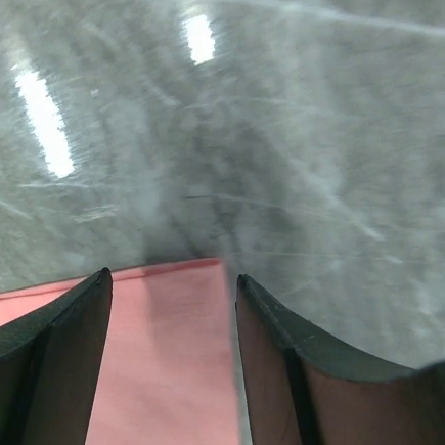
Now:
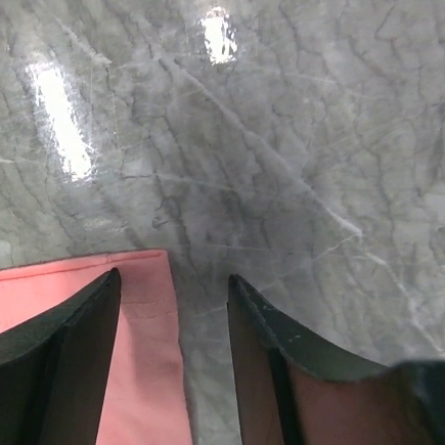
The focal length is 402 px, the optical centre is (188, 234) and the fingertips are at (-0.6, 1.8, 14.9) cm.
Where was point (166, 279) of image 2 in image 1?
[220, 283]
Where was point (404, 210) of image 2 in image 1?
[417, 219]
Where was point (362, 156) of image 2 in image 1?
[384, 177]
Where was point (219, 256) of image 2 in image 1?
[265, 261]
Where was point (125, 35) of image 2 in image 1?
[192, 81]
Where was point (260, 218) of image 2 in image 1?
[299, 229]
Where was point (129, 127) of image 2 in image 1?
[193, 156]
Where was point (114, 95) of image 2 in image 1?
[181, 130]
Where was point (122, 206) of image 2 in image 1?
[184, 221]
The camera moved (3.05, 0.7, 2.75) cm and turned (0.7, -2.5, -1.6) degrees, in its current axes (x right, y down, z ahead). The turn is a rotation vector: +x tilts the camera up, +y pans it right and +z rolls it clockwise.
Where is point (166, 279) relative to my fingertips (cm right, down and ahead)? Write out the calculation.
In image 1: (220, 283)
Lens distortion: small
With the camera's turn undone = (220, 283) rotated by (-0.7, 2.5, 1.6) degrees = (236, 289)
Disparity in x = 236 − 166 = 70 px
Pixels from centre = 236 − 188 = 48 px
Depth = (focal length × move right − pixels from centre × move ahead) / disparity = (402 × 3.05 − 48 × 2.75) / 70 = (1226.1 − 132) / 70 = 1094.1 / 70 = 15.6 cm
Right of the camera = (x − centre x) × depth / focal length = (166 − 188) × 15.6 / 402 = -0.9 cm
Down from the camera = (y − centre y) × depth / focal length = (279 − 234) × 15.6 / 402 = 1.7 cm
From the fingertips = (right, down, depth) − fingertips = (-0.9, 1.7, 15.6) − (-0.6, 1.8, 14.9) = (-0.3, -0.1, 0.7) cm
Would the fingertips close on that exact spot? maybe
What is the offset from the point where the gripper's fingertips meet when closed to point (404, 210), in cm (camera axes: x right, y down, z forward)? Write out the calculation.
In image 1: (417, 219)
Lens distortion: small
With the camera's turn undone = (417, 219) rotated by (-0.7, 2.5, 1.6) degrees = (441, 230)
Disparity in x = 441 − 404 = 37 px
Pixels from centre = 441 − 188 = 253 px
Depth = (focal length × move right − pixels from centre × move ahead) / disparity = (402 × 3.05 − 253 × 2.75) / 37 = (1226.1 − 695.75) / 37 = 530.35 / 37 = 14.3 cm
Right of the camera = (x − centre x) × depth / focal length = (404 − 188) × 14.3 / 402 = 7.7 cm
Down from the camera = (y − centre y) × depth / focal length = (210 − 234) × 14.3 / 402 = -0.9 cm
From the fingertips = (right, down, depth) − fingertips = (7.7, -0.9, 14.3) − (-0.6, 1.8, 14.9) = (8.3, -2.7, -0.6) cm
Would the fingertips close on that exact spot? no
